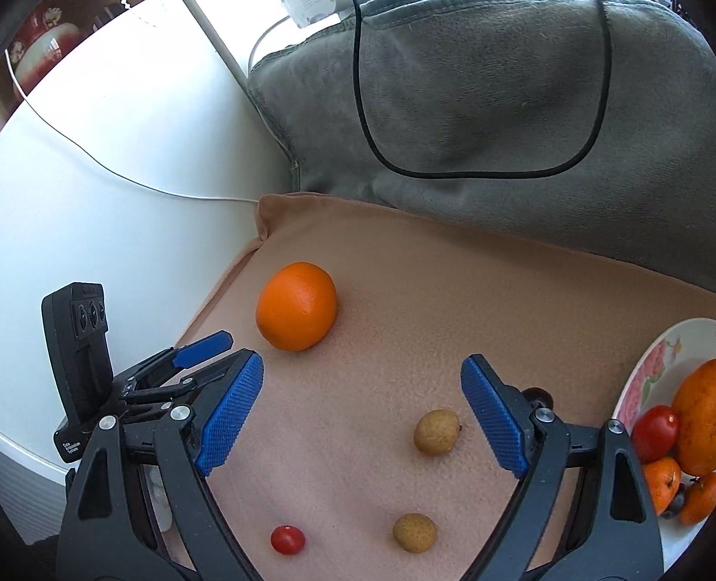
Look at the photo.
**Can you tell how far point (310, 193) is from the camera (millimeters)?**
315 millimeters

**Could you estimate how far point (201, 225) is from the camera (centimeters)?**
29.9 centimeters

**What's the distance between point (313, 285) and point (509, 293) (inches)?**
5.9 inches

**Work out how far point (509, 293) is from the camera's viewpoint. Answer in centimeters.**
18.8 centimeters

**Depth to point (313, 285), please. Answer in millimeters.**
220 millimeters

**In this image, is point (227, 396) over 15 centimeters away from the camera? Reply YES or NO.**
NO

